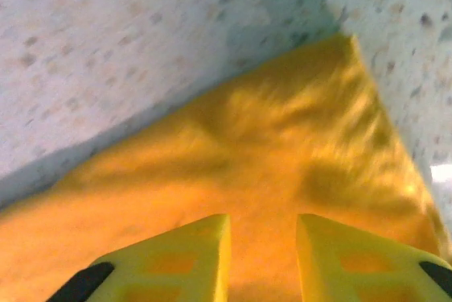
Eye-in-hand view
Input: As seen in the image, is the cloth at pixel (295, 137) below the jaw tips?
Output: No.
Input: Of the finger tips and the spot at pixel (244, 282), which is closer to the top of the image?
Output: The finger tips are closer to the top edge than the spot at pixel (244, 282).
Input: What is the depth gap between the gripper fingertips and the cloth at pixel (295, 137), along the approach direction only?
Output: About 0.9 cm along the axis.
